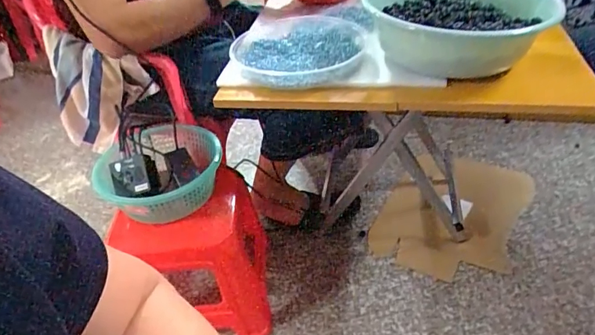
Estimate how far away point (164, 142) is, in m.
0.85
